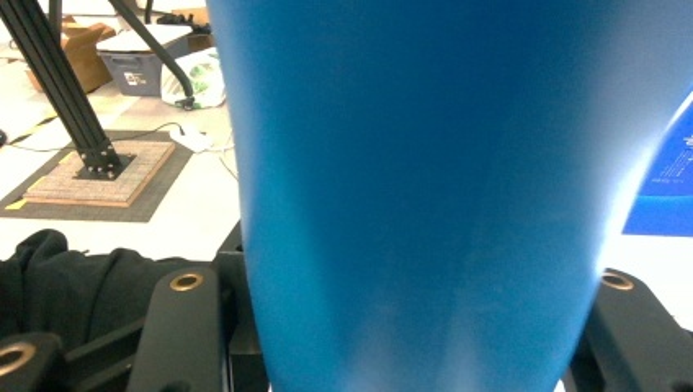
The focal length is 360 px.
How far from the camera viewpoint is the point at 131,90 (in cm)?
236.5

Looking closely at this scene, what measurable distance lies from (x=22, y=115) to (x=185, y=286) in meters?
2.830

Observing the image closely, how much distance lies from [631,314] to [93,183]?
185.7cm

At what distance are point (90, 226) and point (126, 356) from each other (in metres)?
1.585

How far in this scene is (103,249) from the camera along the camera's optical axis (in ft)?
4.135

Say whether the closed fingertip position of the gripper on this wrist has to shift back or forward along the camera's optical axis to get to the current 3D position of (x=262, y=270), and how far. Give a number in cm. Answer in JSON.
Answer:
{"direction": "back", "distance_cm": 5.3}

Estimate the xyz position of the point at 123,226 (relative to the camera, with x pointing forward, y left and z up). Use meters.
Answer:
(1.343, 0.846, -0.117)

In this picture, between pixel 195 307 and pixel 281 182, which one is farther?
pixel 195 307

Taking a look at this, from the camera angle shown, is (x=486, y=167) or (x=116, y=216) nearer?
(x=486, y=167)

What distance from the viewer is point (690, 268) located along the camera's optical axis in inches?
10.49

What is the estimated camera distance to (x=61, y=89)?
137.0 cm

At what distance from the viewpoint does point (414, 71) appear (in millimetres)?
36

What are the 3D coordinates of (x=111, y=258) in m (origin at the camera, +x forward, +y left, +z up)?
(0.379, 0.251, -0.068)

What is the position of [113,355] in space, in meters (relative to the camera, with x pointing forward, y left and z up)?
(0.067, 0.044, -0.031)

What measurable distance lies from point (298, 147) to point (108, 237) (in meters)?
1.534

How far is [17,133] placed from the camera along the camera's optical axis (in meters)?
1.937

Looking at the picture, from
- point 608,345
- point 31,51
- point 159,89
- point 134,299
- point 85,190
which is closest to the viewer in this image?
point 608,345

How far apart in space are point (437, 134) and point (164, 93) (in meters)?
2.544

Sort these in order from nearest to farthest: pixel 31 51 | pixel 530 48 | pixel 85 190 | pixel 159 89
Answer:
pixel 530 48, pixel 31 51, pixel 85 190, pixel 159 89

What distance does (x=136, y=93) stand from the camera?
2369 millimetres

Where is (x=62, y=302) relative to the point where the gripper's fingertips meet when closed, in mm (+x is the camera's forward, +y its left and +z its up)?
(211, 269, -92)

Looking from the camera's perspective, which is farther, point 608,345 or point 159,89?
point 159,89

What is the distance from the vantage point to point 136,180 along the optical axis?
5.072 feet

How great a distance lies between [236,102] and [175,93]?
2.484 m

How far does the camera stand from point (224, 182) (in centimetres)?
155.6

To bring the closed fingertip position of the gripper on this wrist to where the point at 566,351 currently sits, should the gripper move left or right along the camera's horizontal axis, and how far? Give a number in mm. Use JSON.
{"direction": "right", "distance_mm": 32}

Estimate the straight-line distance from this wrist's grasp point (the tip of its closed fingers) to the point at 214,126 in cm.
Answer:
202.3
